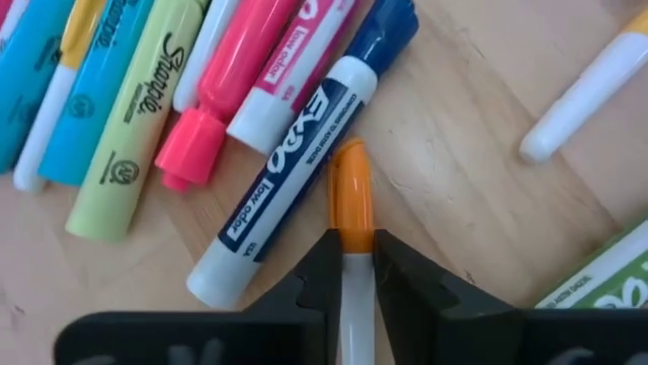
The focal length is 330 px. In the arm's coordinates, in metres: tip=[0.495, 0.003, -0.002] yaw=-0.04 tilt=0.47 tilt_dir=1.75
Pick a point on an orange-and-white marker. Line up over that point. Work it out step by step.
Orange-and-white marker: at (622, 59)
Going straight down, the gripper lands at: (357, 239)
Gap right in the picture ≈ 0.086 m
Gap up in the picture ≈ 0.058 m
Picture right, in the arm's axes = (cos(yaw), sin(yaw)) = (cos(-0.04), sin(-0.04)) = (0.999, -0.040)
Picture up, in the arm's axes = (-sin(yaw), cos(yaw)) = (0.040, 0.999)
Move = gap right · picture right + gap up · picture up = 0.086 · (0.999, -0.040) + 0.058 · (0.040, 0.999) = (0.088, 0.055) m
Target = tip + move = (0.495, 0.003) + (0.088, 0.055) = (0.583, 0.058) m
Length of the move = √(0.088² + 0.055²) = 0.104 m
Lined up already (within 0.02 m)? 0.104 ≥ 0.02, so no
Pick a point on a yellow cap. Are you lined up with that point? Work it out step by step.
Yellow cap: at (75, 40)
Going straight down, the gripper lands at: (357, 239)
Gap right in the picture ≈ -0.105 m
Gap up in the picture ≈ 0.073 m
Picture right, in the arm's axes = (cos(yaw), sin(yaw)) = (cos(-0.04), sin(-0.04)) = (0.999, -0.040)
Picture up, in the arm's axes = (-sin(yaw), cos(yaw)) = (0.040, 0.999)
Move = gap right · picture right + gap up · picture up = -0.105 · (0.999, -0.040) + 0.073 · (0.040, 0.999) = (-0.102, 0.077) m
Target = tip + move = (0.495, 0.003) + (-0.102, 0.077) = (0.393, 0.080) m
Length of the move = √((-0.102)² + 0.077²) = 0.128 m
Lined up (within 0.02 m)? 0.128 ≥ 0.02, so no
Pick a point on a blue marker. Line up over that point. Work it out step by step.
Blue marker: at (77, 132)
Going straight down, the gripper lands at: (357, 239)
Gap right in the picture ≈ -0.098 m
Gap up in the picture ≈ 0.036 m
Picture right, in the arm's axes = (cos(yaw), sin(yaw)) = (cos(-0.04), sin(-0.04)) = (0.999, -0.040)
Picture up, in the arm's axes = (-sin(yaw), cos(yaw)) = (0.040, 0.999)
Move = gap right · picture right + gap up · picture up = -0.098 · (0.999, -0.040) + 0.036 · (0.040, 0.999) = (-0.096, 0.040) m
Target = tip + move = (0.495, 0.003) + (-0.096, 0.040) = (0.399, 0.043) m
Length of the move = √((-0.096)² + 0.040²) = 0.104 m
Lined up already (within 0.02 m)? 0.104 ≥ 0.02, so no
